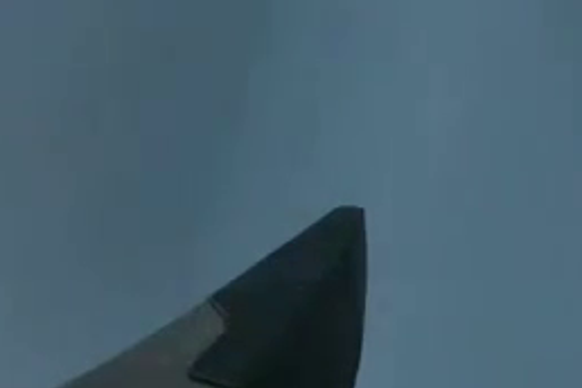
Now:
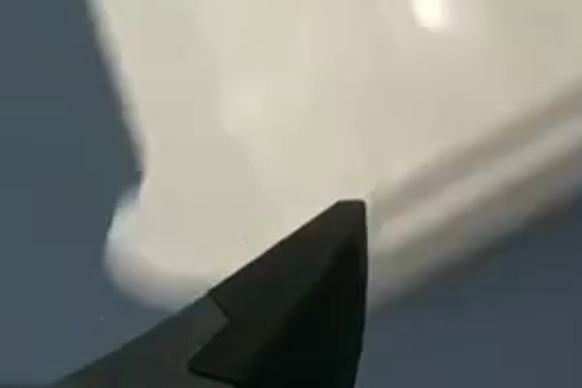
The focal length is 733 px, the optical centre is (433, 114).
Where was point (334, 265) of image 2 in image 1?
on the gripper
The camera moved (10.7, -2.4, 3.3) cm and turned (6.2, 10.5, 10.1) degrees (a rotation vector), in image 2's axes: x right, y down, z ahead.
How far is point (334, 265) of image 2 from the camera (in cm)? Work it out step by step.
Match in image 1: it moves with the camera, so can't triangulate
Depth by eye ≈ 8.6 cm
